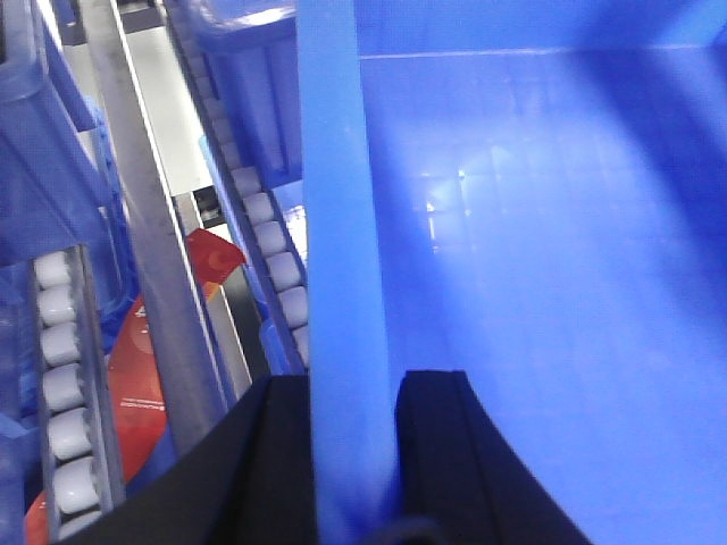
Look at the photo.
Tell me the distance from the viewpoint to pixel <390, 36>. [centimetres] That's 33.2 centimetres.
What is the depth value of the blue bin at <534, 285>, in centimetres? About 28.8 centimetres.
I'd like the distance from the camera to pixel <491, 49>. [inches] About 13.5 inches.
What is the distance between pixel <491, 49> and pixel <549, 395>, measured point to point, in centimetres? ~20.5 centimetres
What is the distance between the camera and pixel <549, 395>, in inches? That's 10.5 inches.
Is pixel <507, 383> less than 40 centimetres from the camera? Yes
